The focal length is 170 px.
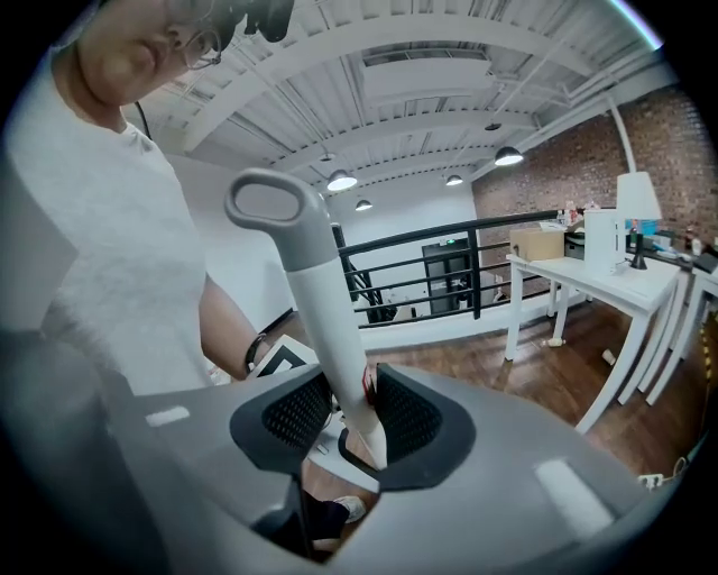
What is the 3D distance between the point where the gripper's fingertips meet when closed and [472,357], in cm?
148.7

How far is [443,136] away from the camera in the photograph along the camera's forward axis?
3047 mm

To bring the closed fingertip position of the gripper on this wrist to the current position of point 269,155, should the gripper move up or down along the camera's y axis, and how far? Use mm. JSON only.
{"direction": "up", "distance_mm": 2450}

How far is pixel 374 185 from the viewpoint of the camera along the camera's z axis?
560.8cm

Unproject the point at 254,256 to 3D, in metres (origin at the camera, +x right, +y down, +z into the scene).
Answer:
(-1.674, -0.367, 2.557)

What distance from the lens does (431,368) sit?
1164 mm

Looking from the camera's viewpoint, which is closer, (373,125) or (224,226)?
(224,226)

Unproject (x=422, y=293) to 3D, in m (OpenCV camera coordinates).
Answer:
(2.507, 0.555, 6.200)

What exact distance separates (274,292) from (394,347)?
2.323 m

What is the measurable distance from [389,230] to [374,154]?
2.678 meters

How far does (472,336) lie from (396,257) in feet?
15.639

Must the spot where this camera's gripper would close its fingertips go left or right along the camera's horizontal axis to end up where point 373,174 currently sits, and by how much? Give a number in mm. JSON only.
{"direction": "right", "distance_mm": 501}

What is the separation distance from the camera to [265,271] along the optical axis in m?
2.771

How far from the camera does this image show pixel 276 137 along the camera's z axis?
7.368 ft

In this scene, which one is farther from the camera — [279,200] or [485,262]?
[485,262]

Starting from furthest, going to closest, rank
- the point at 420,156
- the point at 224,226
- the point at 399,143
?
the point at 420,156 → the point at 399,143 → the point at 224,226

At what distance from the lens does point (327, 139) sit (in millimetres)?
2671

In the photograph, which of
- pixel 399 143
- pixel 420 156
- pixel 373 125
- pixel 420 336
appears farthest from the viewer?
pixel 420 156

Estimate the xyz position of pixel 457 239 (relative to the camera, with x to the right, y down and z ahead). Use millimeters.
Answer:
(3601, -1396, 5493)

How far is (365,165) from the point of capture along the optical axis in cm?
432.2

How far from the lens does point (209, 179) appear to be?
1.751 m

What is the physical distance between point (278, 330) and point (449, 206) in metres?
6.315

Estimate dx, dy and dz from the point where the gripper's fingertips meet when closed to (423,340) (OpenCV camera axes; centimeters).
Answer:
(64.6, 53.4, 139.9)

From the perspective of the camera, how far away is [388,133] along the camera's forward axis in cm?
245.3

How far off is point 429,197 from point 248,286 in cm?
596.3

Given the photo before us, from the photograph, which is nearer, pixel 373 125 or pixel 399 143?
pixel 373 125

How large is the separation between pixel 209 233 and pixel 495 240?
750.1 cm
